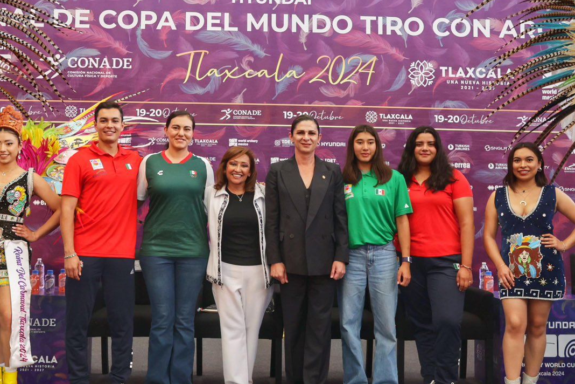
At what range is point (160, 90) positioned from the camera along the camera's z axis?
5.72m

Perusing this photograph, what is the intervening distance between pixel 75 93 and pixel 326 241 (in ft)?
8.96

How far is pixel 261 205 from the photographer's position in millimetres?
3914

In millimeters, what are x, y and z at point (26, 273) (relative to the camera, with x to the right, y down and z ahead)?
(-1271, 394, 3757)

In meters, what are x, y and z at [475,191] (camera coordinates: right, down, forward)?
(1.41, 0.00, 5.88)

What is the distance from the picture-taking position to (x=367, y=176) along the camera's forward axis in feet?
12.9

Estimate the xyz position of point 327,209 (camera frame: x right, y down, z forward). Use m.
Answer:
(0.19, 0.08, 3.80)

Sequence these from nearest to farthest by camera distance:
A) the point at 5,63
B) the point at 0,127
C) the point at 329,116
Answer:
1. the point at 0,127
2. the point at 5,63
3. the point at 329,116

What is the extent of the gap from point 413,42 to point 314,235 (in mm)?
2685

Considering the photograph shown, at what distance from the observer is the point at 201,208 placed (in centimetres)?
390

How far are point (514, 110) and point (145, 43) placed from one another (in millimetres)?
2837

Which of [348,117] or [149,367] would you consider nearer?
[149,367]

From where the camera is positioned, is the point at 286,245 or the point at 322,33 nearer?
the point at 286,245

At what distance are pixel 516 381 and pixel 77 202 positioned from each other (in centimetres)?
230

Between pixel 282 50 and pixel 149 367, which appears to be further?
pixel 282 50

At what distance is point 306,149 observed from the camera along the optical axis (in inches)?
152

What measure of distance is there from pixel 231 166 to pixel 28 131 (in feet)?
4.45

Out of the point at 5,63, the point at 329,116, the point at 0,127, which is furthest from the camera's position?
the point at 329,116

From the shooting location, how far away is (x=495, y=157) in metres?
5.92

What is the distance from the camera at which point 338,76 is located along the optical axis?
586 centimetres

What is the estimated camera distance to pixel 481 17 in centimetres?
599

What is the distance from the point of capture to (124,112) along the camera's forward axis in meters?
5.68

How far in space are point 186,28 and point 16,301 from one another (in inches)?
109
